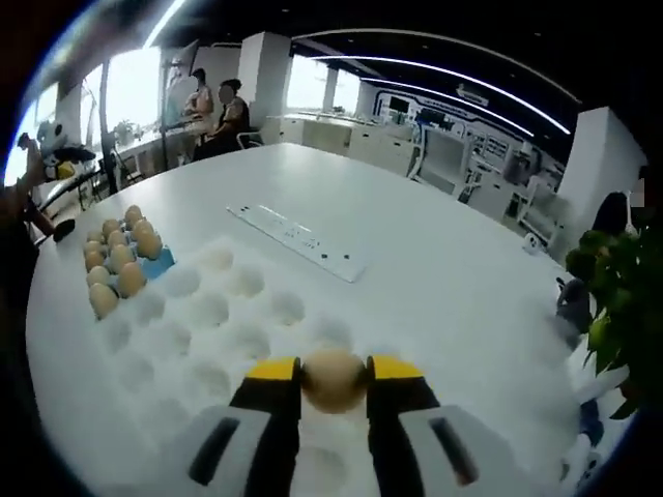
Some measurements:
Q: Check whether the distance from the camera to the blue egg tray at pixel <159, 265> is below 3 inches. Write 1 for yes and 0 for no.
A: 0
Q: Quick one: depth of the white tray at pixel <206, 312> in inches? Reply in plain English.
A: Roughly 6.8 inches from the viewpoint.
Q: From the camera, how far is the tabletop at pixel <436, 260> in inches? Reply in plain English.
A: Close to 13.9 inches.
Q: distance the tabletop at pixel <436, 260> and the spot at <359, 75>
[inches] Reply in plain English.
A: Close to 290.2 inches.
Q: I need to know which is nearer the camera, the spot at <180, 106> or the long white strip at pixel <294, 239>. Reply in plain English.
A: The nearer one is the long white strip at pixel <294, 239>.
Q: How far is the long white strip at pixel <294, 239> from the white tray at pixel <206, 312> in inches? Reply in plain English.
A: It's about 7.4 inches.
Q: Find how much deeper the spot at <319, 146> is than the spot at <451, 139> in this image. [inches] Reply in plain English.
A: By about 71.3 inches.
